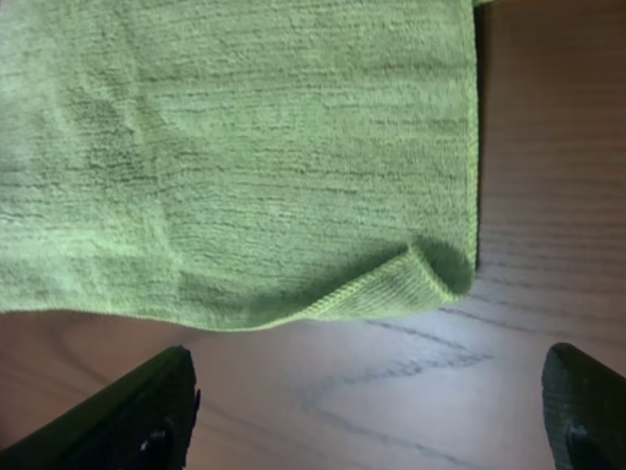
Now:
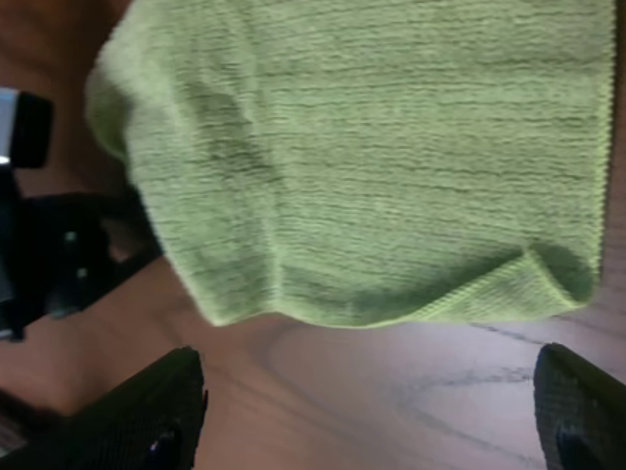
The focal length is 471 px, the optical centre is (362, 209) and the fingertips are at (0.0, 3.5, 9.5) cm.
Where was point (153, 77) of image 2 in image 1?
[33, 79]
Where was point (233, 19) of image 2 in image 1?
[110, 22]
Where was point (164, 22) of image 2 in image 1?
[42, 24]
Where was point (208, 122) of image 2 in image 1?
[86, 129]
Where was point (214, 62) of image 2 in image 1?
[92, 67]
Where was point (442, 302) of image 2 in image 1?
[331, 298]
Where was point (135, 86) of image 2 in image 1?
[9, 87]
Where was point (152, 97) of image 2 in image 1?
[29, 100]
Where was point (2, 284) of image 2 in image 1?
out of view
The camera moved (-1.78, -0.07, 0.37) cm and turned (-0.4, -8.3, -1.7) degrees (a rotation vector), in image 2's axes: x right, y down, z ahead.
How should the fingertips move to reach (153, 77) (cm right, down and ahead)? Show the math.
Same point in image 1: (33, 79)
Lens distortion: small, but the point shifts too little to triangulate reliably
Estimated depth ≈ 24.3 cm
Right of the camera = (x - centre x) · depth / focal length = (153 - 362) · 24.3 / 471 = -10.8 cm
Down from the camera = (y - centre y) · depth / focal length = (77 - 209) · 24.3 / 471 = -6.8 cm
Offset = (right, down, depth) - fingertips = (-10.8, -6.8, 24.3) - (0.0, 3.5, 9.5) = (-10.8, -10.3, 14.8) cm
If I closed now, would that point be between the fingertips? no
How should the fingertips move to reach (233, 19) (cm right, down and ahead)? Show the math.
Same point in image 1: (110, 22)
Lens distortion: small
With the camera's turn undone = (110, 22) rotated by (0.4, 8.3, 1.7) degrees = (197, 24)
Parallax in x = 197 - 233 = -36 px
Pixels from centre = 197 - 362 = -165 px
Depth = (focal length · move right - pixels from centre · move ahead) / parallax = (471 · (-1.78) - (-165) · 0.37) / (-36) = (-838.38 - (-61.05)) / (-36) = -777.33 / (-36) = 21.6 cm
Right of the camera = (x - centre x) · depth / focal length = (233 - 362) · 21.6 / 471 = -5.9 cm
Down from the camera = (y - centre y) · depth / focal length = (19 - 209) · 21.6 / 471 = -8.7 cm
Offset = (right, down, depth) - fingertips = (-5.9, -8.7, 21.6) - (0.0, 3.5, 9.5) = (-5.9, -12.2, 12.1) cm
If I closed now, would that point be between the fingertips? no
